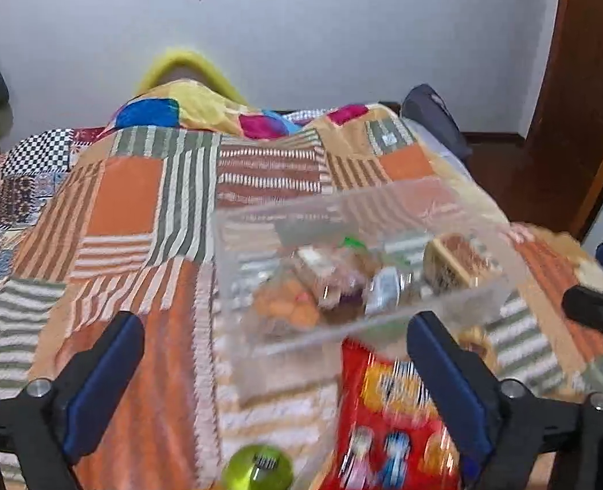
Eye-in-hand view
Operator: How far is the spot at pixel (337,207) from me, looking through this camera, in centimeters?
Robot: 35.2 cm
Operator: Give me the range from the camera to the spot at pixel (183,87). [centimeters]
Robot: 74.0 cm
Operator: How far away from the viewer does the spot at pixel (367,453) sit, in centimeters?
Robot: 17.2 cm
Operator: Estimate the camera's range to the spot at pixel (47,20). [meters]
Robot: 0.947 m
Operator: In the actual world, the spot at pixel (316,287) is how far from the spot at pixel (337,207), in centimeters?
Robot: 10.6 cm
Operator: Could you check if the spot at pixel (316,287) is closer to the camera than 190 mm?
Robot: no
